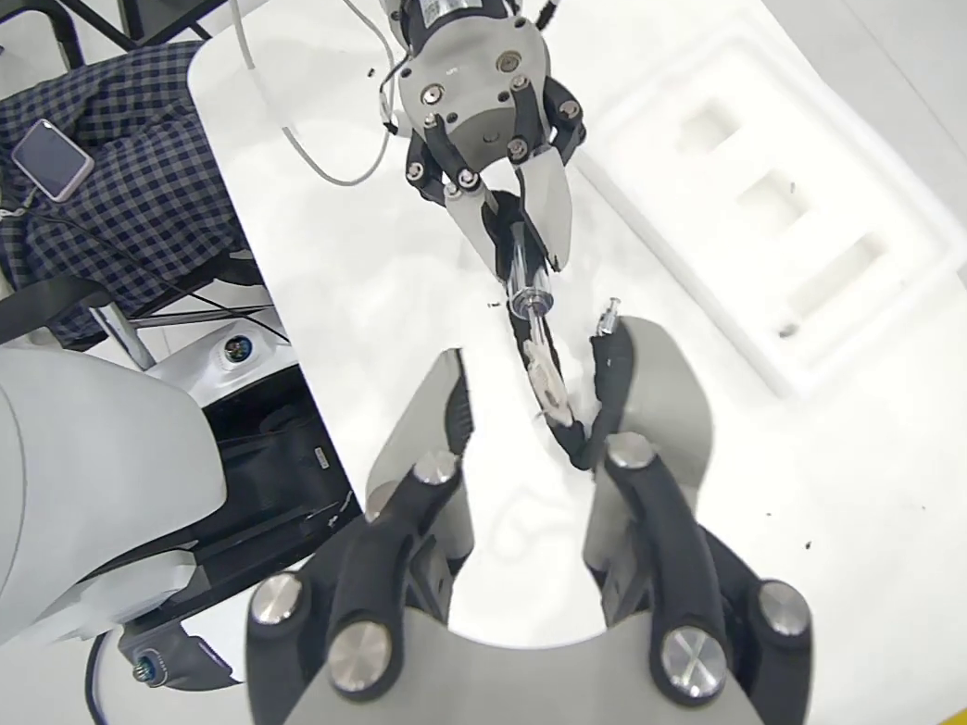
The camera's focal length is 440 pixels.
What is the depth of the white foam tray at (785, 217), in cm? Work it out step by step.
Physical size ≈ 32.5 cm
Edges: (655, 67), (889, 332)
Size in pixels = √((889 - 655)² + (332 - 67)²) = 354 px
Depth = focal length × physical size / size in pixels = 440 × 32.5 / 354 = 40.4 cm
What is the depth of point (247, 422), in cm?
80.8
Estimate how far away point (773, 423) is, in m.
0.401
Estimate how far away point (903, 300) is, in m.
0.364
